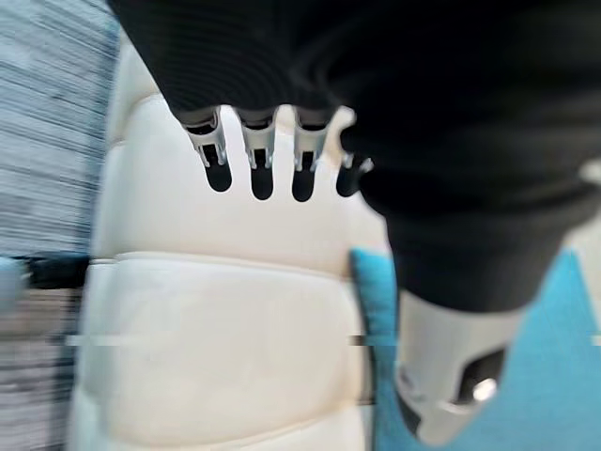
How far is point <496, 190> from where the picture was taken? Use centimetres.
roughly 5.0 cm
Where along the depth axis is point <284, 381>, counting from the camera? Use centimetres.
roughly 34.9 cm
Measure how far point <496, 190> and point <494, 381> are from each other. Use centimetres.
roughly 4.6 cm
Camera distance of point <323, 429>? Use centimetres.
roughly 38.3 cm
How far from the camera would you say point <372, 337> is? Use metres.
roughly 0.468 m
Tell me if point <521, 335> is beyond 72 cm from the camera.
no
